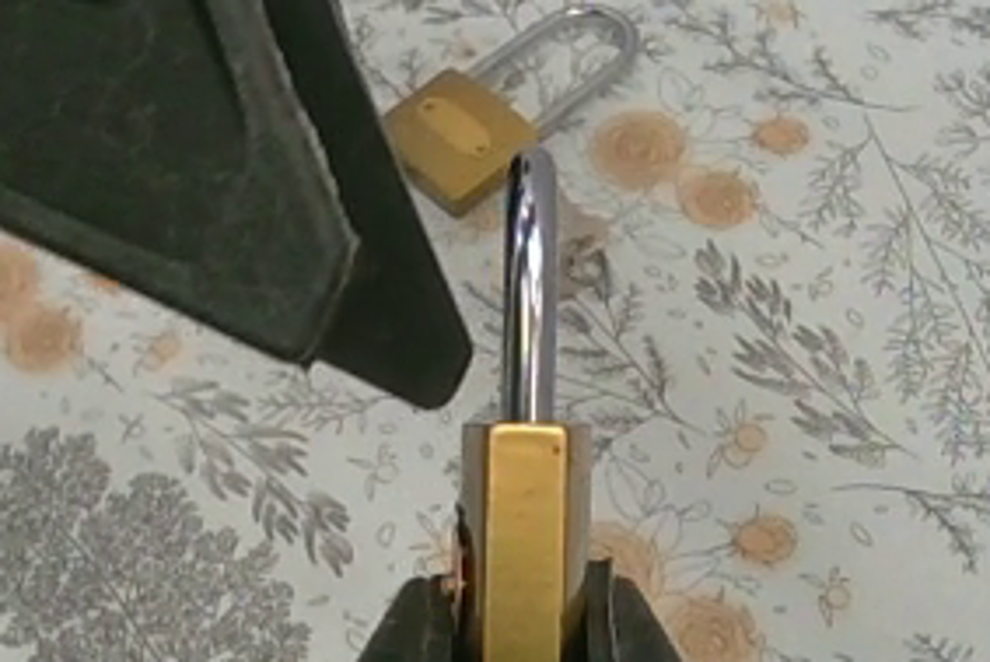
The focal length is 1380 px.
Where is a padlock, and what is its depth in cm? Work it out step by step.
Pixel: (526, 471)
Edges: (463, 466), (588, 473)
Apparent size = √((588 - 463)² + (473 - 466)²) = 125 px
True size ≈ 1.1 cm
Depth = focal length · true size / apparent size = 1380 · 1.1 / 125 = 12.1 cm
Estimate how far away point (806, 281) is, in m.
0.497
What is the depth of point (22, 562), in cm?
47.9
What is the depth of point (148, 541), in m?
0.477
